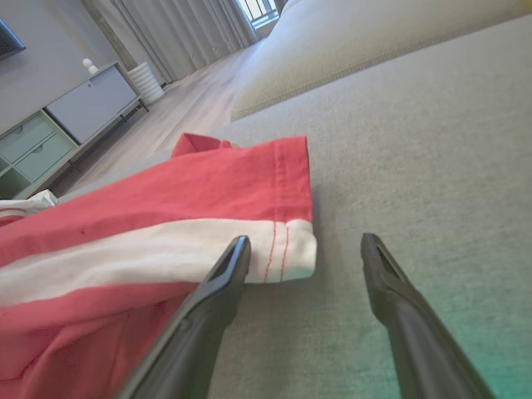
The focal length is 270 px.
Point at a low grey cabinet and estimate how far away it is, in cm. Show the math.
Pixel: (30, 139)
Edges: (16, 125), (52, 180)
Apparent span = √((52 - 16)² + (180 - 125)²) = 66 px
True span ≈ 38.7 cm
Distance = focal length · true span / apparent span = 270 · 38.7 / 66 = 158.3 cm
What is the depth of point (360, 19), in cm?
52.2
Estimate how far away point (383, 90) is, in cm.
23.3
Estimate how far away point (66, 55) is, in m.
2.37
